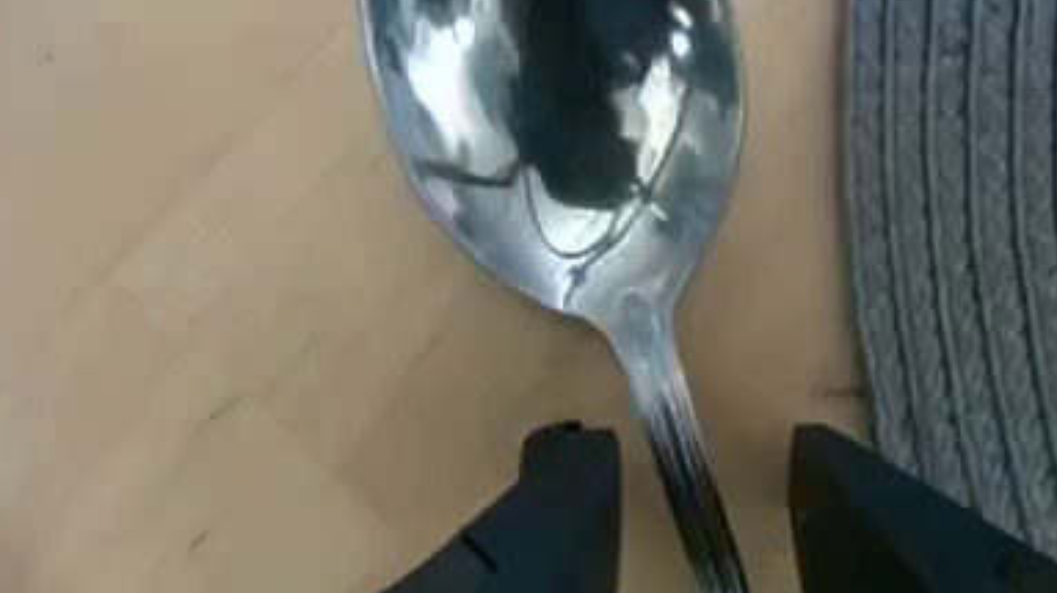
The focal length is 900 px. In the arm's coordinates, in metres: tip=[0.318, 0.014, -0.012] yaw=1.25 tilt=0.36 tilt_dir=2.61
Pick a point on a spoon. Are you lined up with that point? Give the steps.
Spoon: at (550, 39)
Where the gripper would land: (676, 461)
Error right in the image ≈ -0.015 m
Error up in the image ≈ 0.047 m
Image right, in the arm's axes = (cos(yaw), sin(yaw)) = (cos(1.25), sin(1.25)) = (0.315, 0.949)
Image up, in the arm's axes = (-sin(yaw), cos(yaw)) = (-0.949, 0.315)
Move = error right · image right + error up · image up = -0.015 · (0.315, 0.949) + 0.047 · (-0.949, 0.315) = (-0.049, 0.001) m
Goal = tip + move = (0.318, 0.014) + (-0.049, 0.001) = (0.269, 0.015) m
Length of the move = √((-0.049)² + 0.001²) = 0.049 m
Lined up (within 0.02 m)? 0.049 ≥ 0.02, so no
